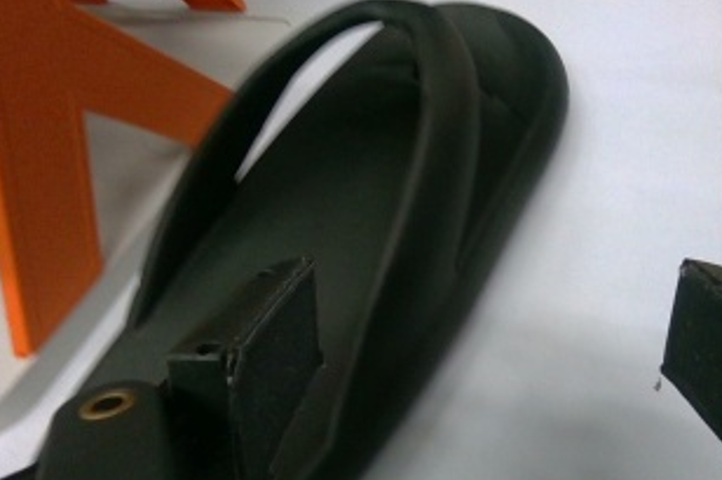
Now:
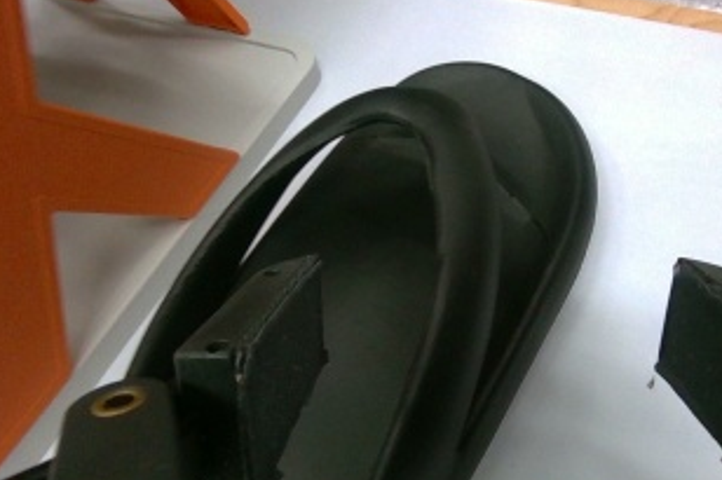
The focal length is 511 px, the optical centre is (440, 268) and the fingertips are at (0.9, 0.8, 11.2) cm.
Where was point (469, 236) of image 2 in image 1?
[451, 107]
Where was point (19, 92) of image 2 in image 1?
out of view
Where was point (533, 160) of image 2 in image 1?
[508, 67]
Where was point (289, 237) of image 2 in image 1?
[288, 149]
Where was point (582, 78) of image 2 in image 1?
[546, 12]
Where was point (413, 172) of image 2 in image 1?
[402, 91]
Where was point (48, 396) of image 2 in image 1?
[81, 293]
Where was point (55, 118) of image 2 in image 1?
[84, 19]
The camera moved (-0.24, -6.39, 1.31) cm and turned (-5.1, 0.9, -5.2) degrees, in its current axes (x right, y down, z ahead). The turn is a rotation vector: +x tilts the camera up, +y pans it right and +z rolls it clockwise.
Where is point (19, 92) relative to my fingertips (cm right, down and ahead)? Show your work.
In image 1: out of view, so can't triangulate
Depth ≈ 13.5 cm
Right of the camera ≈ -11.3 cm
Down from the camera ≈ -4.7 cm
From the fingertips = (right, down, depth) − fingertips = (-11.3, -4.7, 13.5) − (0.9, 0.8, 11.2) = (-12.2, -5.5, 2.3) cm
Between the fingers? no
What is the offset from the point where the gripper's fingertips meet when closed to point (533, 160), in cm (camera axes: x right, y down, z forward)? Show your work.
In image 1: (508, 67)
Lens distortion: small
Corrected for the turn = (508, 67) rotated by (5.1, -0.9, 5.2) degrees = (523, 20)
Disparity in y = 20 − 160 = -140 px
Pixels from centre = 20 − 268 = -248 px
Depth = (focal length × move down − pixels from centre × move ahead) / disparity = (511 × (-6.39) − (-248) × 1.31) / (-140) = (-3265.29 − (-324.88)) / (-140) = -2940.41 / (-140) = 21.0 cm
Right of the camera = (x − centre x) × depth / focal length = (533 − 440) × 21.0 / 511 = 3.8 cm
Down from the camera = (y − centre y) × depth / focal length = (160 − 268) × 21.0 / 511 = -4.4 cm
From the fingertips = (right, down, depth) − fingertips = (3.8, -4.4, 21.0) − (0.9, 0.8, 11.2) = (2.9, -5.2, 9.8) cm
Between the fingers? no
